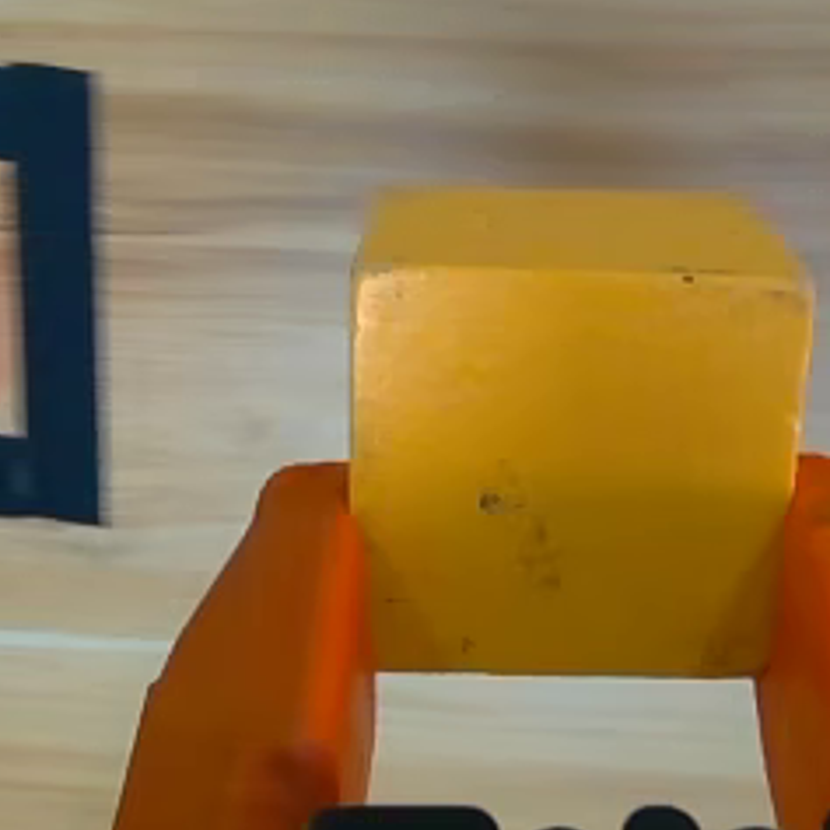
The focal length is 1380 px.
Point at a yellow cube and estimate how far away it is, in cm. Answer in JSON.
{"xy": [579, 386], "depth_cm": 12.2}
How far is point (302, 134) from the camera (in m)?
0.294
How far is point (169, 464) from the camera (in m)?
0.313
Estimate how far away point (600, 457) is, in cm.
12.5
